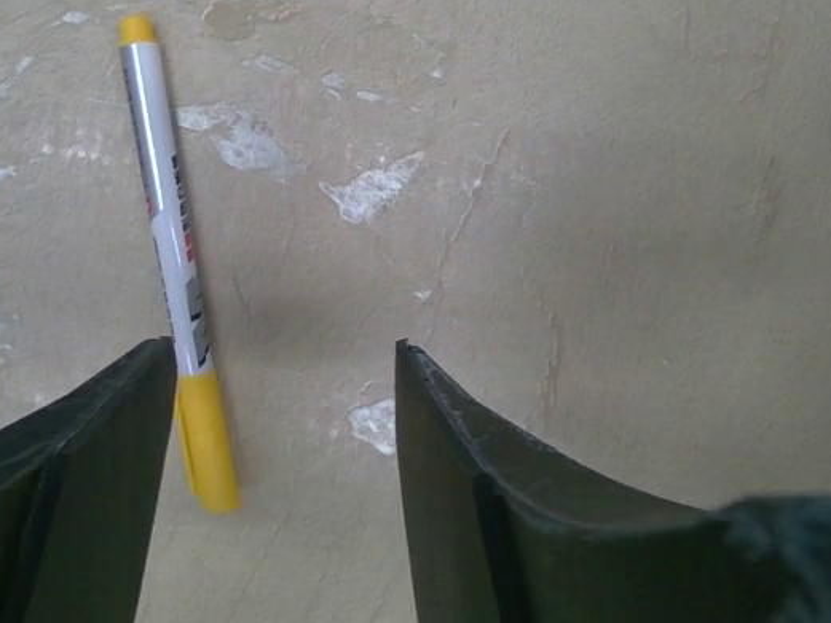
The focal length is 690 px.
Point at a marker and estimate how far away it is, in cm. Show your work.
Location: (200, 419)
Edges: (129, 17), (216, 511)
Size in pixels = sqrt((216 - 129)^2 + (511 - 17)^2) = 502 px
Real size ≈ 14.1 cm
Depth = focal length * real size / size in pixels = 690 * 14.1 / 502 = 19.4 cm
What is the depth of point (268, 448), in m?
0.21
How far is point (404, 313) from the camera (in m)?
0.20
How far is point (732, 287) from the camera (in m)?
0.21
